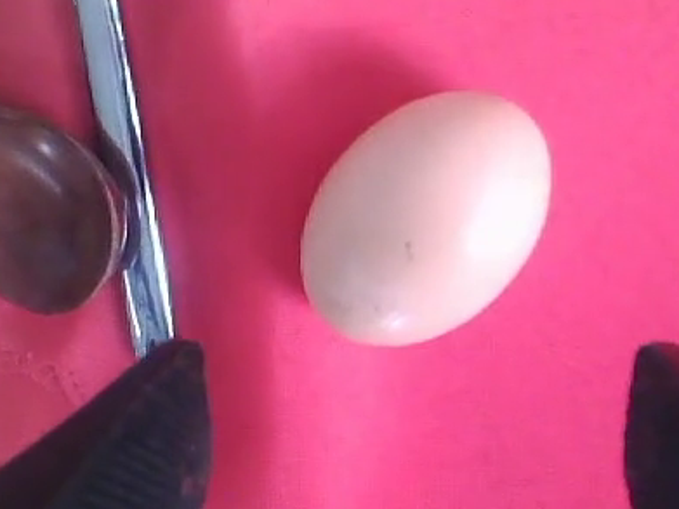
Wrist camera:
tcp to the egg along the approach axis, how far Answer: 4.3 centimeters
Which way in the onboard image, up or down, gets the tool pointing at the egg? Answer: up
